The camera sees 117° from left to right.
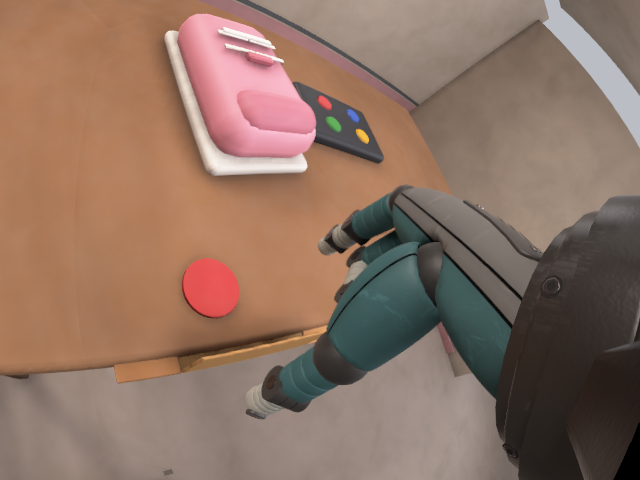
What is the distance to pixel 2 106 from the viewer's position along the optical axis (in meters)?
0.185

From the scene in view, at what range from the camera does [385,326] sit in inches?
3.01

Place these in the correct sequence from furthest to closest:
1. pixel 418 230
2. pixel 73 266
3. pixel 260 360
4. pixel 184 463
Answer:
pixel 260 360, pixel 184 463, pixel 73 266, pixel 418 230

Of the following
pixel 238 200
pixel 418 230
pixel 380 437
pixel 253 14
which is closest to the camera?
pixel 418 230

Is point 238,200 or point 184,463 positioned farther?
point 184,463

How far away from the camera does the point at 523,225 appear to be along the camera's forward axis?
1738mm

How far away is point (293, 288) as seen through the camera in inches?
14.30

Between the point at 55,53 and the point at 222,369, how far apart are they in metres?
1.045

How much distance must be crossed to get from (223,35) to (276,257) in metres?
0.317

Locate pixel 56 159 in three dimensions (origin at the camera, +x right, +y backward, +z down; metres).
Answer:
(-0.257, -0.223, -0.079)

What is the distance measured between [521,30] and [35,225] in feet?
8.886

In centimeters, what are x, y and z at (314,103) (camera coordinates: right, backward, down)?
(-1.0, -55.8, -26.0)

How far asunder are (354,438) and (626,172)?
2.150 meters

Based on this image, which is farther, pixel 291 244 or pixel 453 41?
pixel 453 41

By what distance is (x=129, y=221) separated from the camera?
260mm

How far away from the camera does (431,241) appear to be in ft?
0.277

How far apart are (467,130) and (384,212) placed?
2.289 m

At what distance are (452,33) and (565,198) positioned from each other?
4.197 ft

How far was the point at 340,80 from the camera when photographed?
78.4cm

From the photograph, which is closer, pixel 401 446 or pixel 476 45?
pixel 401 446

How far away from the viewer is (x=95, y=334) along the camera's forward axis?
0.198m

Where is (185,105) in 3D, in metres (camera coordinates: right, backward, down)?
(-0.174, -0.355, -0.174)

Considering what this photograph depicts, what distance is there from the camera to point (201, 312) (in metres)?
0.269
